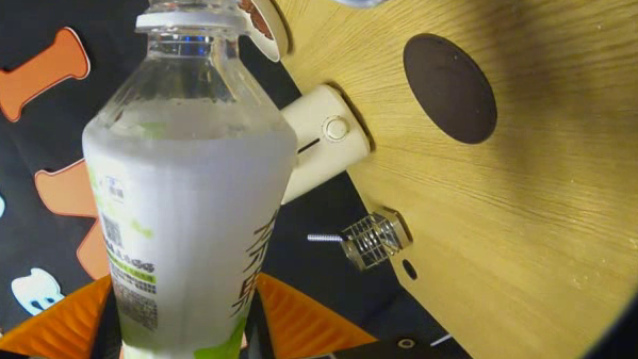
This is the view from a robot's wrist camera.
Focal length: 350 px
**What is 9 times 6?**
9 times 6 is 54.

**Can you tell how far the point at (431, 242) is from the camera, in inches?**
18.7

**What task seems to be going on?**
Picking up or moving a bottle.

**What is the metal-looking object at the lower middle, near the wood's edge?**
It's a small metallic item with a cage-like body and a thin rod sticking out.

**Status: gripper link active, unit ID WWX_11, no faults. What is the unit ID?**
The unit ID is WWX_11.

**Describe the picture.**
A clear plastic bottle of whitish liquid stands close to the camera between orange gripper fingers, with a light wood surface holding a dark oval, a cream-coloured object and a metallic item beside a black area with orange shapes.

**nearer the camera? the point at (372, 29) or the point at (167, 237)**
point at (167, 237)

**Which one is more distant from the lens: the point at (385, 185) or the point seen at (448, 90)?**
point at (385, 185)

